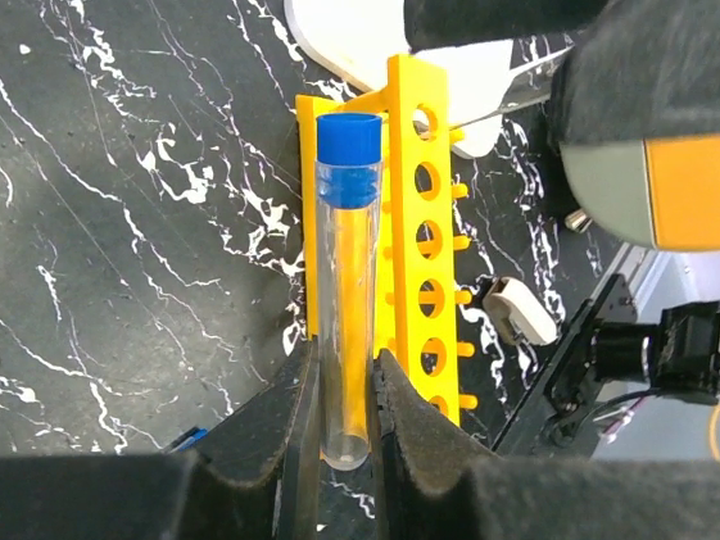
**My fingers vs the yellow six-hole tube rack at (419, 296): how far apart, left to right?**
Right by 1.5 inches

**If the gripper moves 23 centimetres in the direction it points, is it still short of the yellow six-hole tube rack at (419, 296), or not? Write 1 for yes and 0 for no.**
0

